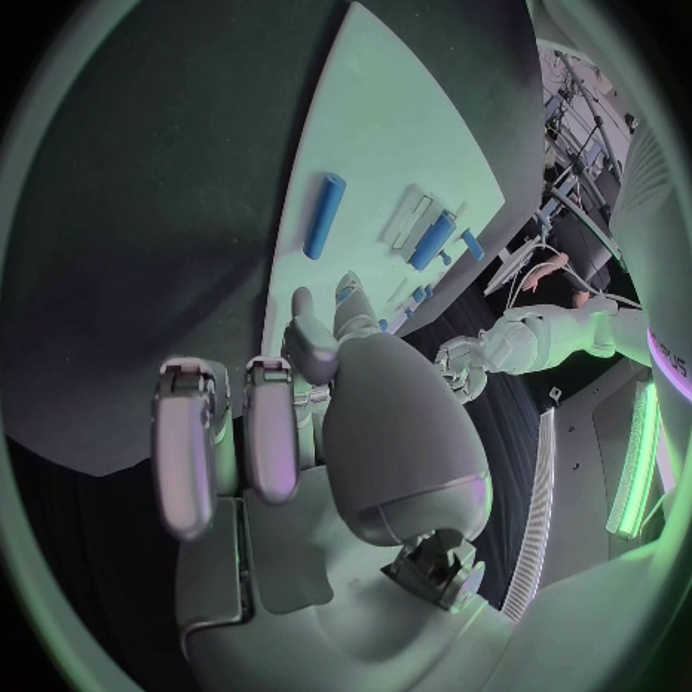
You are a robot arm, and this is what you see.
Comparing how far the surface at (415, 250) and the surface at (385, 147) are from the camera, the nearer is the surface at (385, 147).
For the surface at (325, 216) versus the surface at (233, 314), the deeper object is the surface at (233, 314).
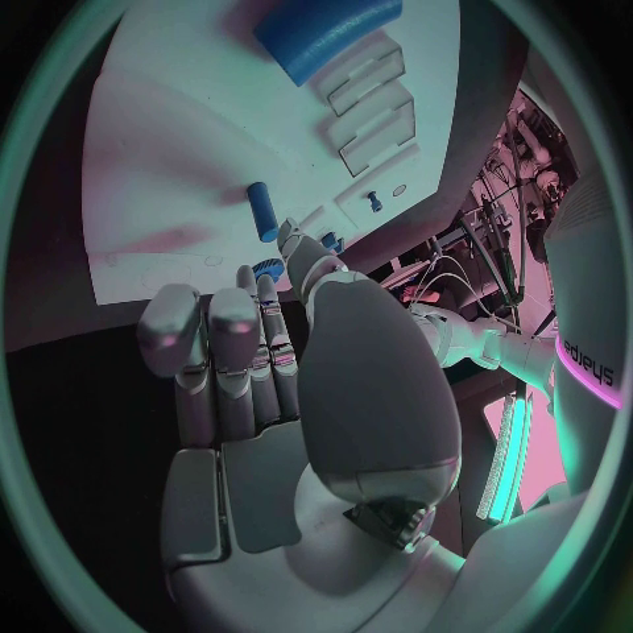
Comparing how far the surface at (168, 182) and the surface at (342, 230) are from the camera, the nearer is the surface at (168, 182).
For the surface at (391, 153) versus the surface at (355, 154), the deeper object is the surface at (391, 153).
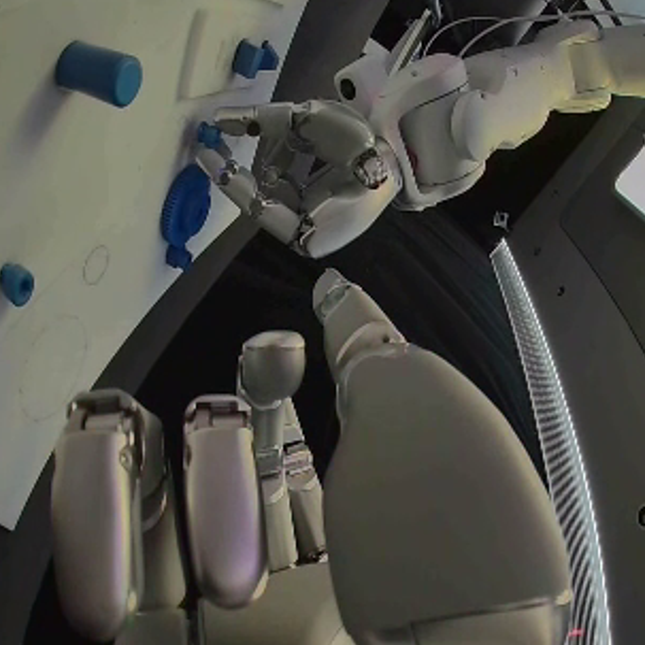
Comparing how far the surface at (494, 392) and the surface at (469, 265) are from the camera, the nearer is the surface at (494, 392).
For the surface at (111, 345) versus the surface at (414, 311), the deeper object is the surface at (414, 311).
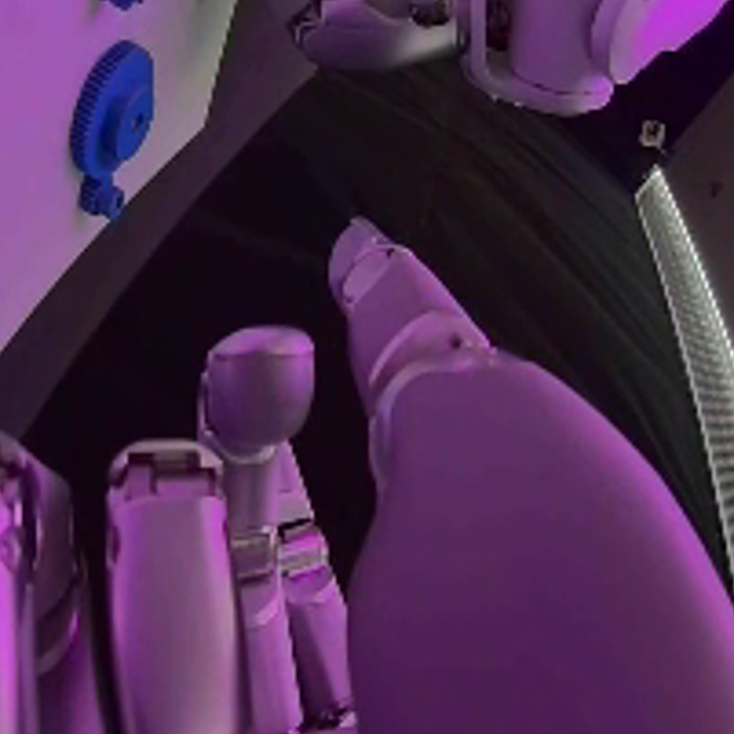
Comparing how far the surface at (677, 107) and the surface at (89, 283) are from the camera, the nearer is the surface at (89, 283).
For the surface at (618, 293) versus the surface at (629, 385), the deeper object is the surface at (618, 293).
